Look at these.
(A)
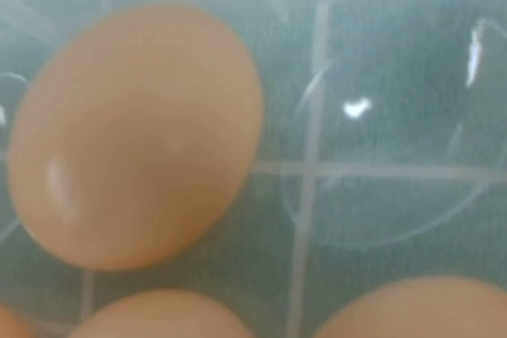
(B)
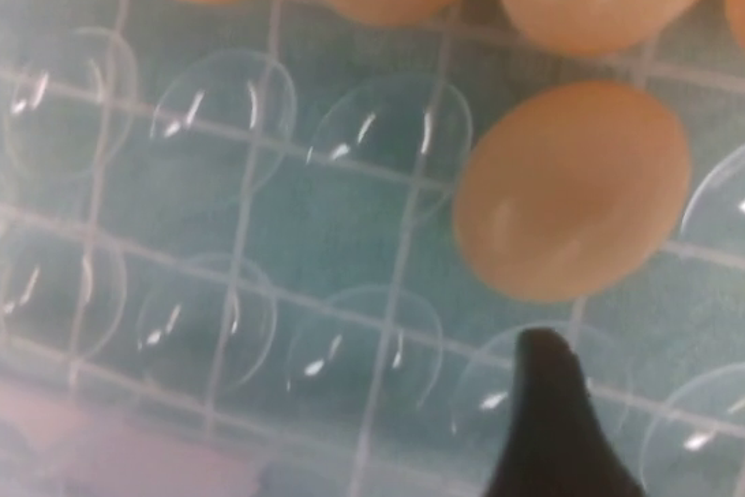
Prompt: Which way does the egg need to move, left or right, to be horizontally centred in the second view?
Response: left

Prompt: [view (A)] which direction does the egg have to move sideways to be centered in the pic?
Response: right

